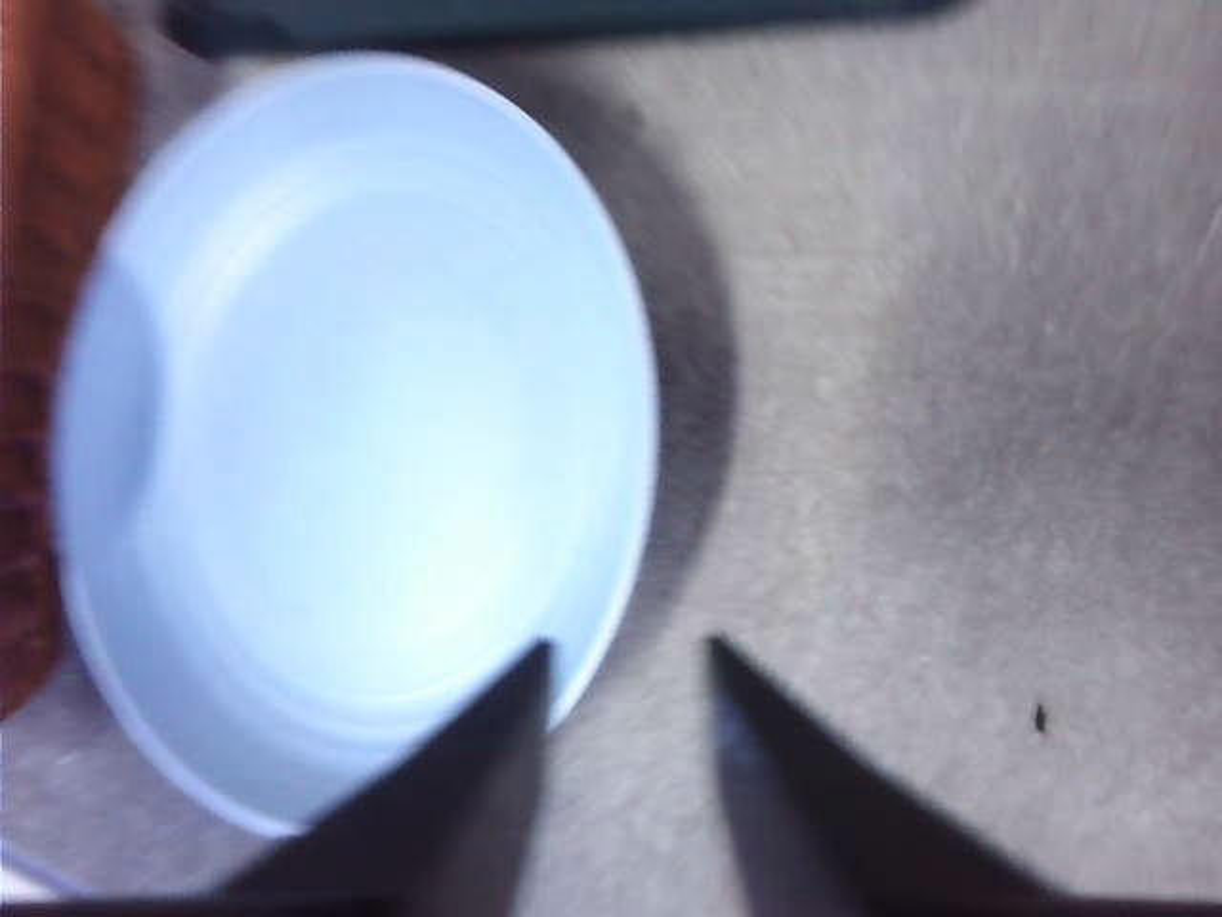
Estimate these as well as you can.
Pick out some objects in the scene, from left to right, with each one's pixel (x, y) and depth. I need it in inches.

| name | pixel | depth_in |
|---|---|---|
| brown woven basket | [67, 73] | 10.2 |
| light blue plate | [356, 415] | 9.8 |

